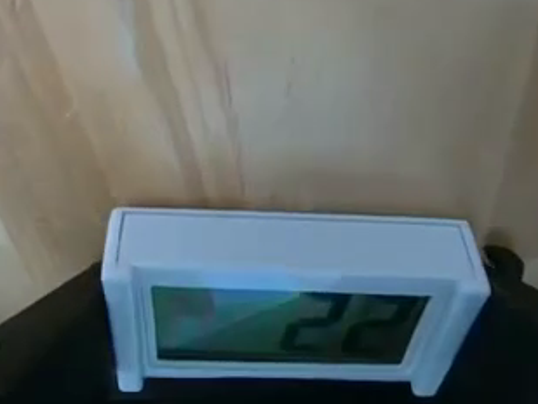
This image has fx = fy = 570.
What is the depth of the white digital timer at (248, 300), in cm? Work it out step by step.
Real size: about 6.0 cm
Edge pixels: (106, 299), (482, 303)
Apparent size = sqrt((482 - 106)^2 + (303 - 299)^2) = 376 px
Depth = focal length * real size / apparent size = 570 * 6.0 / 376 = 9.1 cm
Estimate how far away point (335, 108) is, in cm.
8.5
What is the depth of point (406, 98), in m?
0.084
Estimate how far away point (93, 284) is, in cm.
8.9
